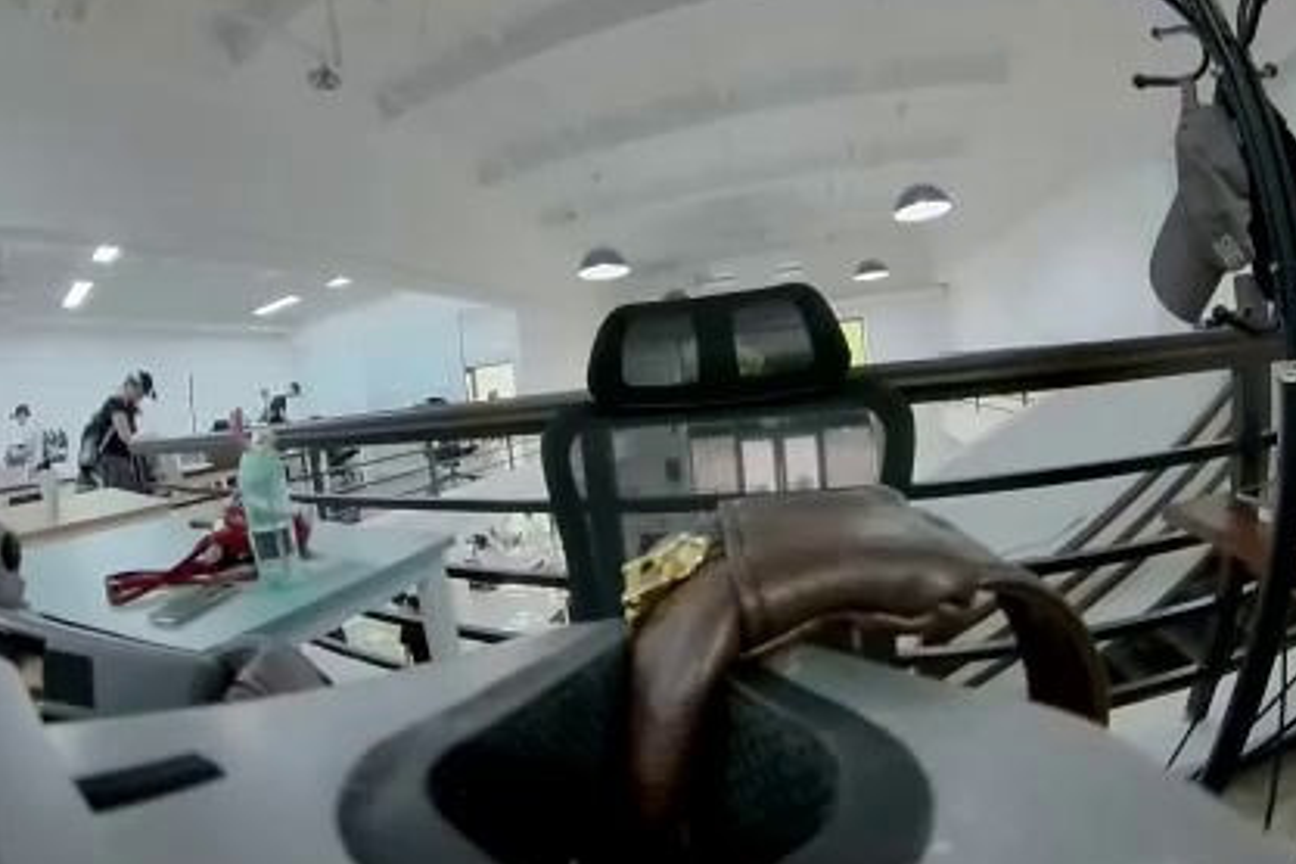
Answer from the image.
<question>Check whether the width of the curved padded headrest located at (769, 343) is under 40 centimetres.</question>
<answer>yes</answer>
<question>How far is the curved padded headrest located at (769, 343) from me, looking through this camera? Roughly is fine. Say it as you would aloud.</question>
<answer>sixty-four centimetres</answer>
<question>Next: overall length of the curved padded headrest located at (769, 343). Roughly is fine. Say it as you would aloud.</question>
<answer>thirty-five centimetres</answer>
